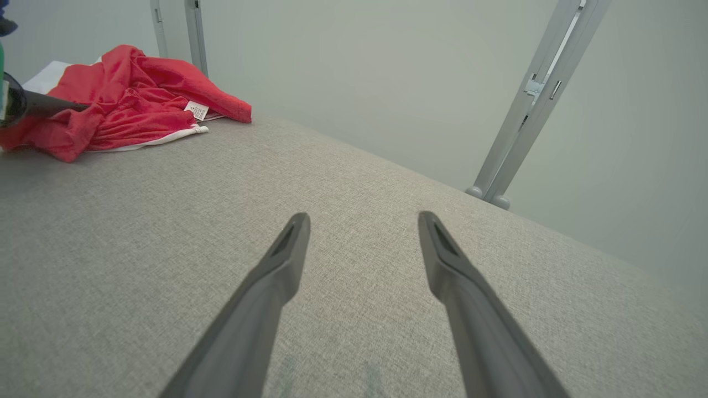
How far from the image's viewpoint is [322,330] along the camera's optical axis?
0.562 ft

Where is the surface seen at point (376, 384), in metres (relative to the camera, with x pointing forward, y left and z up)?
(0.152, -0.013, -0.105)

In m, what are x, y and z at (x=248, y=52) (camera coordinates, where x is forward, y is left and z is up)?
(0.834, 0.327, 0.454)

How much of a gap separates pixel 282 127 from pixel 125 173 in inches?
8.83

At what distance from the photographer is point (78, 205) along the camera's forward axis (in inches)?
8.91

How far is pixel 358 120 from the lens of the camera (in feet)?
2.45

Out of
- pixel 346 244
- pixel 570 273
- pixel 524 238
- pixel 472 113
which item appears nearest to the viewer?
pixel 346 244

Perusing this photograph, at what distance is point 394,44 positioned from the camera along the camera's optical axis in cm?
61.9

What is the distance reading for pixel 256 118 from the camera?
455 mm

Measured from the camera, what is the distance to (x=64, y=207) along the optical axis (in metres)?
0.22

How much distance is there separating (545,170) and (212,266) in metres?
0.65

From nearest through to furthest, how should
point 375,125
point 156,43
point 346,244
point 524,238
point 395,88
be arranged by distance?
point 346,244
point 524,238
point 395,88
point 375,125
point 156,43

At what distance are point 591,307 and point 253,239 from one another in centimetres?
29.3

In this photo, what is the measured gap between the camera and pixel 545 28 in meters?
0.48

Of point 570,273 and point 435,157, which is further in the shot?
point 435,157

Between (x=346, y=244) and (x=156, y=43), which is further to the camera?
(x=156, y=43)

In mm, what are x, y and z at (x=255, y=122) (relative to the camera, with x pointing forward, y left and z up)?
(433, 156, 122)

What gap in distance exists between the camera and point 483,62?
0.55 m

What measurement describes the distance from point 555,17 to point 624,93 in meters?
0.18

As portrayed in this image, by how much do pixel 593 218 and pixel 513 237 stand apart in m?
0.43

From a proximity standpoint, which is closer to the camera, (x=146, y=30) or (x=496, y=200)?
(x=496, y=200)

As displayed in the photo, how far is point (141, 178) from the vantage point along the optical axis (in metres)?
0.26

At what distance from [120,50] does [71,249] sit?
0.29 m
